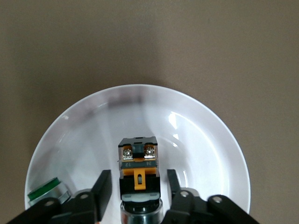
**Question:** From where the camera is, is the orange switch located at (138, 170) the more distant one compared to the pink plate located at (210, 140)?
**Answer:** nope

**Question:** Find the real distance, not the image one, between the orange switch located at (138, 170) and the pink plate located at (210, 140). Use cm.
**Answer:** 6.9 cm

**Question:** Tell me if the spot at (147, 122) is beyond 30 cm from the camera.
**Answer:** nope

**Question:** What distance separates the spot at (94, 45) from the camera, in cm?
**Answer:** 16.0 cm

**Question:** Give me the range from the camera to the spot at (210, 68). Use cm.
**Answer:** 16.4 cm

**Question:** I want to know how far the spot at (139, 21) is from the camera. Use cm.
**Answer:** 16.1 cm

**Question:** Estimate the distance that separates the spot at (139, 21) and the spot at (210, 68). Use cm.
**Answer:** 7.7 cm

